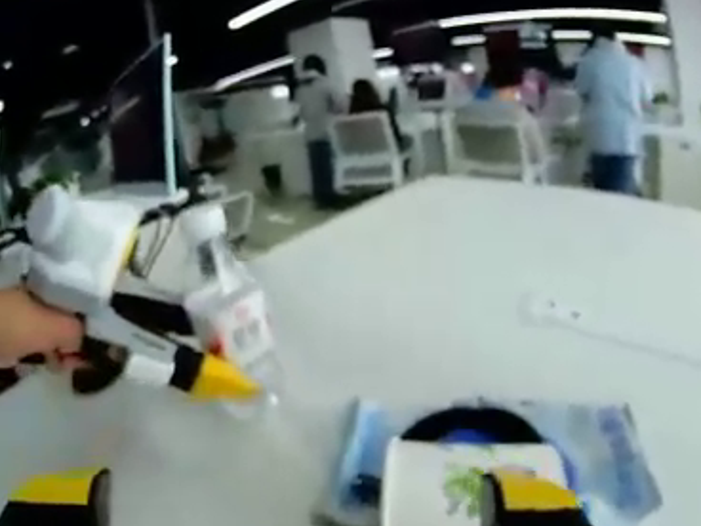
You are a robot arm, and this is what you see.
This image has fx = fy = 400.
1. Can you tell how far point (505, 275) is from the camera?
49.6 cm
2. Check whether the distance from the camera to point (122, 126) is below 43 cm. Answer yes or no.
No
3. Depth estimate for point (315, 103), please.
331.2 cm
4. How far away does point (288, 427) sit from the point where this was shot?
30.2 cm
5. Point (275, 115) vs point (23, 462), which is nearer the lens?
Point (23, 462)
6. point (61, 155) further than 200 cm from cam
Answer yes or no.
Yes
7. Compute the norm of the vector from point (288, 427) to point (23, 462).
27.3 cm
